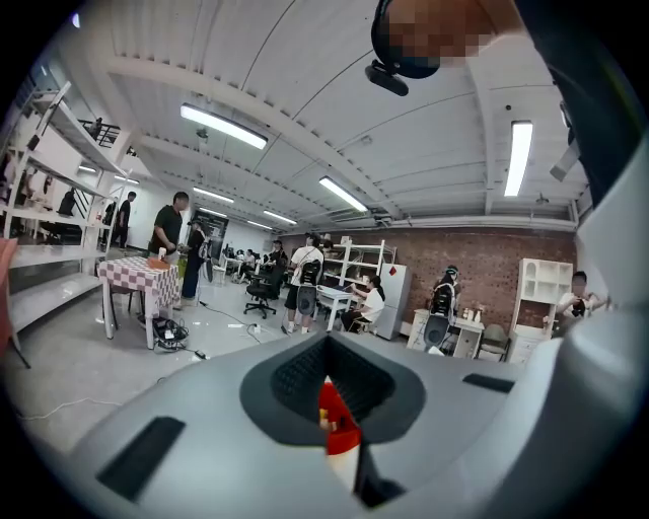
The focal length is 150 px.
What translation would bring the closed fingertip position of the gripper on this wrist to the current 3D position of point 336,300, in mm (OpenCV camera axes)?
(163, 597, 2199)

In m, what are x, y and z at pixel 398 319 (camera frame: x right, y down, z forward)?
(1.439, 1.211, 2.728)

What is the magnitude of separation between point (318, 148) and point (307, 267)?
65.58 inches

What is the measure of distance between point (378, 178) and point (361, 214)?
1.329 meters

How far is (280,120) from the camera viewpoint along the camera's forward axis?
4.626 feet

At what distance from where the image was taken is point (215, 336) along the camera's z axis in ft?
5.060

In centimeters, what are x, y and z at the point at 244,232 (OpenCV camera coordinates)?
(-282.9, -92.2, 497.8)

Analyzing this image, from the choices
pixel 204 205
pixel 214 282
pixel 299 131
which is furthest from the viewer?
pixel 204 205

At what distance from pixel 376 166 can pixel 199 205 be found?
5.855 meters

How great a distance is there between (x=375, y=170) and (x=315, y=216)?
9.105 feet

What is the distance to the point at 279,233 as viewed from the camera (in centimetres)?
554.4

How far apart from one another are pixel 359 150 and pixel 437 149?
1040 mm

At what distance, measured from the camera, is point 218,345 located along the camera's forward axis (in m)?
1.402

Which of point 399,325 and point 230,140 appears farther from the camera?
point 399,325

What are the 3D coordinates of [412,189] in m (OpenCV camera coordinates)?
(1.579, -1.268, 2.408)

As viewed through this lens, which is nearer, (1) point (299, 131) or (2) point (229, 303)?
(1) point (299, 131)

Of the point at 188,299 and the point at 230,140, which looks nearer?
the point at 230,140

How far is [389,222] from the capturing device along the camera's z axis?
3376 millimetres

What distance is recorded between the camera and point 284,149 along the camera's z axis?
6.890ft

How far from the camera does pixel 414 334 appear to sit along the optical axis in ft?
7.595

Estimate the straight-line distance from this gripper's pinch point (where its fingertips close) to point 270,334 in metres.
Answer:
2.363

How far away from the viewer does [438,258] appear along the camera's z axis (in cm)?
272.2

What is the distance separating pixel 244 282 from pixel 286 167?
152.51 inches

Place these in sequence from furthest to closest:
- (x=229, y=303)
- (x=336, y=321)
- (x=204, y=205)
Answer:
1. (x=204, y=205)
2. (x=336, y=321)
3. (x=229, y=303)

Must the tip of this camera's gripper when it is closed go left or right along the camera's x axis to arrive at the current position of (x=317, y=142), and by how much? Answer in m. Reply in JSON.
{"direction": "left", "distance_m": 0.106}

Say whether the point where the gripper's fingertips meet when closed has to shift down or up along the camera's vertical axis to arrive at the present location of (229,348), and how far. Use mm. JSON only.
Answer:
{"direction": "down", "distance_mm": 971}

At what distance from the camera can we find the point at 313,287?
7.038 feet
